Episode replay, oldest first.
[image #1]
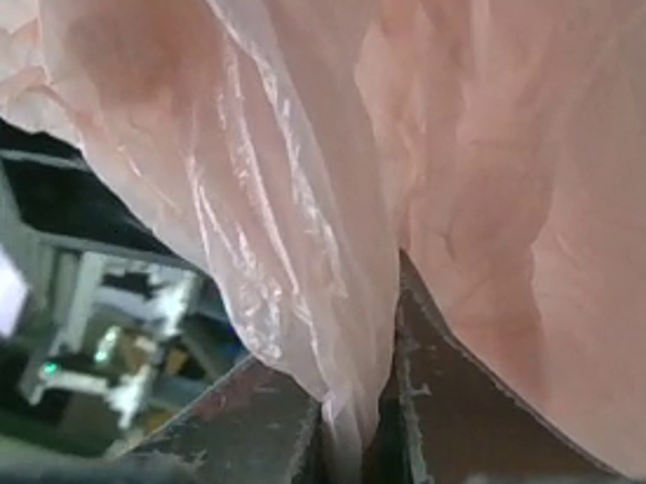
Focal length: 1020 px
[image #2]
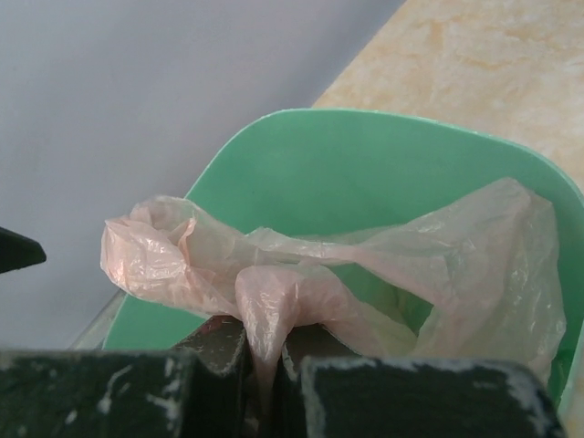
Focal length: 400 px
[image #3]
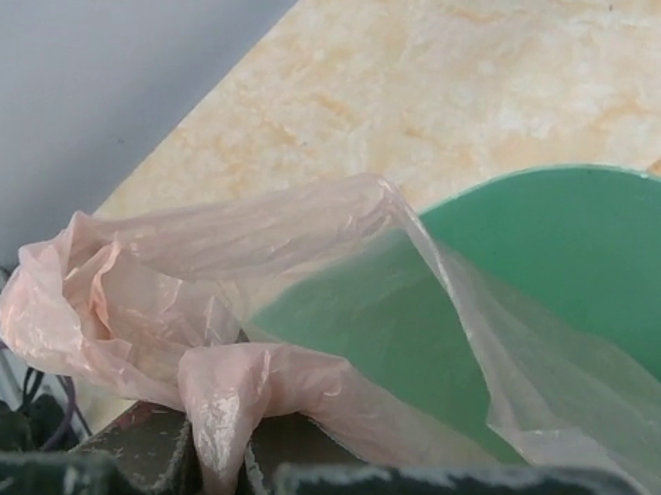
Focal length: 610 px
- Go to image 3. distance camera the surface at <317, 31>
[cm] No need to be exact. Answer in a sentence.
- Along the camera's viewing axis, the surface at <317, 31> is 66 centimeters out.
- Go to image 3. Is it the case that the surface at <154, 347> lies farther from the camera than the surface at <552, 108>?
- No
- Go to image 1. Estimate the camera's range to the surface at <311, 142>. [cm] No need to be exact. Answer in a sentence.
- Along the camera's viewing axis, the surface at <311, 142> is 11 centimeters out.
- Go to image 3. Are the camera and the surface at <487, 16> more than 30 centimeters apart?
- Yes
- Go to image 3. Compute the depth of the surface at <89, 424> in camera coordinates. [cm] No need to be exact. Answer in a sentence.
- The camera depth at the surface at <89, 424> is 53 centimeters.
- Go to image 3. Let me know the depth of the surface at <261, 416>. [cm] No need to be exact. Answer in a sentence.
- The surface at <261, 416> has a depth from the camera of 9 centimeters.
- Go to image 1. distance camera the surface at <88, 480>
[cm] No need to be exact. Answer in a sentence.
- The surface at <88, 480> has a depth from the camera of 4 centimeters.
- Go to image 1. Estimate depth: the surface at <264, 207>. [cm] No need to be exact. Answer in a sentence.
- The distance from the camera to the surface at <264, 207> is 11 centimeters.
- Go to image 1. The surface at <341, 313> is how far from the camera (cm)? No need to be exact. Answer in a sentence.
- The distance between the camera and the surface at <341, 313> comes out to 10 centimeters.
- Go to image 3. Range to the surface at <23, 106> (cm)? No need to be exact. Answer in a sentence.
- The camera is separated from the surface at <23, 106> by 61 centimeters.
